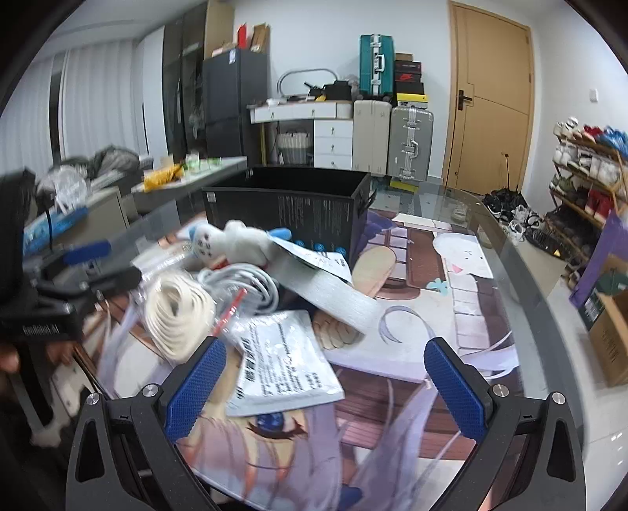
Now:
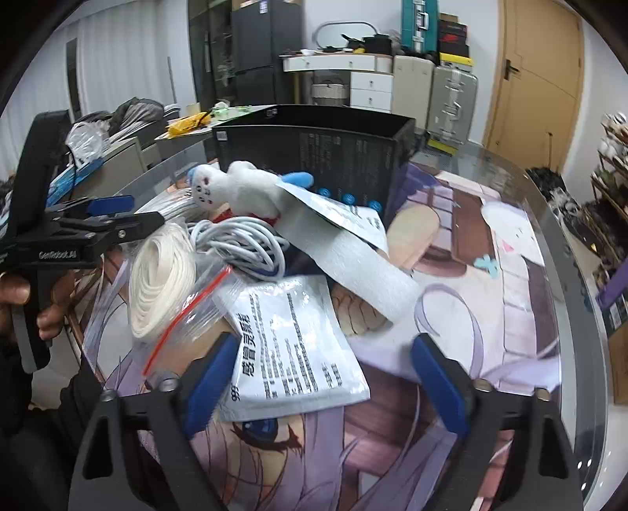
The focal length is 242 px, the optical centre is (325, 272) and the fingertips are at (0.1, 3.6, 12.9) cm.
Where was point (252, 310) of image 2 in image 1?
[252, 336]
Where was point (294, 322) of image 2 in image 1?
[284, 344]
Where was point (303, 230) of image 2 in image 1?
[289, 272]
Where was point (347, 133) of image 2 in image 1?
[315, 195]
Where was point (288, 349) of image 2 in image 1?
[279, 363]
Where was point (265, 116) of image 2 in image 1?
[244, 178]
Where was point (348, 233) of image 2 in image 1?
[323, 271]
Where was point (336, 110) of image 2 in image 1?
[303, 171]
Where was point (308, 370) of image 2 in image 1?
[295, 377]
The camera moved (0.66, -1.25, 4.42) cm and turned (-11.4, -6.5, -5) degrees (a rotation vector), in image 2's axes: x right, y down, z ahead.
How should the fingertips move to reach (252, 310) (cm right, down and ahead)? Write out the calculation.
In image 1: (252, 336)
Lens distortion: too large to triangulate
Depth by eye ≈ 12.3 cm
Right of the camera ≈ -3.9 cm
Down from the camera ≈ 2.0 cm
Offset = (right, down, depth) − fingertips = (-3.9, 2.0, 12.3) − (0.1, 3.6, 12.9) = (-4.0, -1.6, -0.6) cm
Between the fingers? maybe
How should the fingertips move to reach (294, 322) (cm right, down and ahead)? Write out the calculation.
In image 1: (284, 344)
Lens distortion: small
Corrected for the turn = (284, 344) rotated by (11.4, 6.5, 5) degrees = (309, 291)
Shift in y = 291 − 322 = -31 px
Pixels from centre = 291 − 272 = 19 px
Depth = (focal length × move down − pixels from centre × move ahead) ÷ shift = (242 × (-1.25) − 19 × 4.42) ÷ (-31) = (-302.5 − 83.98) ÷ (-31) = -386.48 ÷ (-31) = 12.5 cm
Right of the camera = (x − centre x) × depth ÷ focal length = (294 − 325) × 12.5 ÷ 242 = -1.6 cm
Down from the camera = (y − centre y) × depth ÷ focal length = (322 − 272) × 12.5 ÷ 242 = 2.6 cm
Offset = (right, down, depth) − fingertips = (-1.6, 2.6, 12.5) − (0.1, 3.6, 12.9) = (-1.7, -1.0, -0.4) cm
Between the fingers? maybe
